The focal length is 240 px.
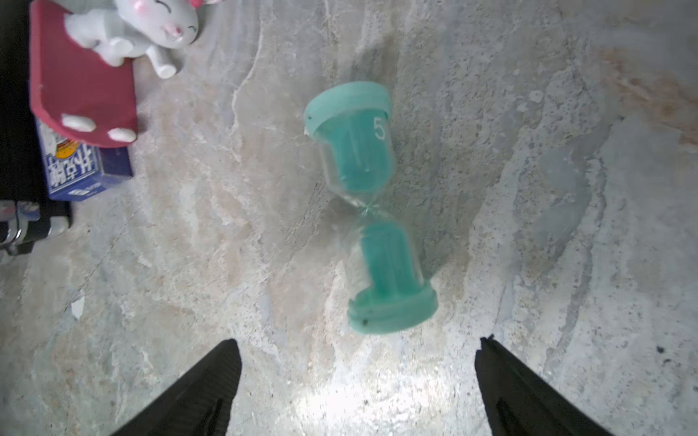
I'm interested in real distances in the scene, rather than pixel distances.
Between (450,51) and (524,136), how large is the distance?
0.193ft

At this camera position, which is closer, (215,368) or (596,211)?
(215,368)

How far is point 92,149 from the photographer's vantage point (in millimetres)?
174

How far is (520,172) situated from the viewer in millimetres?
129

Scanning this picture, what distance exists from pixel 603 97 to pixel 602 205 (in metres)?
0.049

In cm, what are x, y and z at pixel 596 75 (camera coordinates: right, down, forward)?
(11.9, -6.4, 12.0)

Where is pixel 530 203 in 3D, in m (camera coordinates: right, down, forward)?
(0.091, -0.006, 0.128)

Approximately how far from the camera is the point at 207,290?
178mm

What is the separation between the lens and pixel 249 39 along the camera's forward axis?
16.7 cm

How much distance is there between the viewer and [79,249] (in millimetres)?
209

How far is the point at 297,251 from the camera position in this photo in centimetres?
15.9

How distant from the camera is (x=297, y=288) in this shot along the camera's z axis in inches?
6.28

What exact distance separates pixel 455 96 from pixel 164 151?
206mm

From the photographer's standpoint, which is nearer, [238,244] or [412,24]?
[412,24]

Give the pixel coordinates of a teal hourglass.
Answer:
(372, 207)

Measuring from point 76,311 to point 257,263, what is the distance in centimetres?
18.5

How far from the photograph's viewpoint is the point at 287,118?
6.32 inches

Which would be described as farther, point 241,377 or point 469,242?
point 241,377
